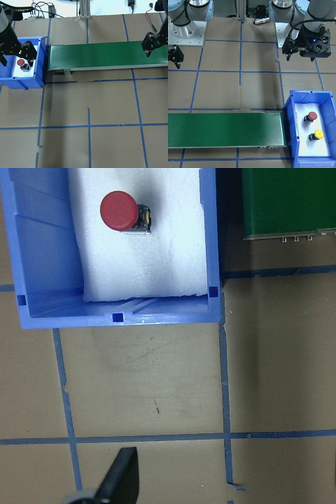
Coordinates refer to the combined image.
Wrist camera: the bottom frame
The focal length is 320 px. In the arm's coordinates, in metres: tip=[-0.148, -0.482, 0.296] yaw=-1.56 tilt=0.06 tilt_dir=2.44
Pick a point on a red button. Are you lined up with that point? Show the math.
Red button: at (119, 210)
Spot straight below the gripper: (227, 343)
Error right in the image: about -0.108 m
Error up in the image: about 0.159 m
Image right, in the arm's axes = (cos(yaw), sin(yaw)) = (cos(-1.56), sin(-1.56)) = (0.011, -1.000)
Image up, in the arm's axes = (-sin(yaw), cos(yaw)) = (1.000, 0.011)
Move = error right * image right + error up * image up = -0.108 * (0.011, -1.000) + 0.159 * (1.000, 0.011) = (0.158, 0.110) m
Target = tip + move = (-0.148, -0.482) + (0.158, 0.110) = (0.010, -0.372) m
Length of the move = sqrt(0.158^2 + 0.110^2) = 0.193 m
Lined up (within 0.02 m)? 0.193 >= 0.02, so no
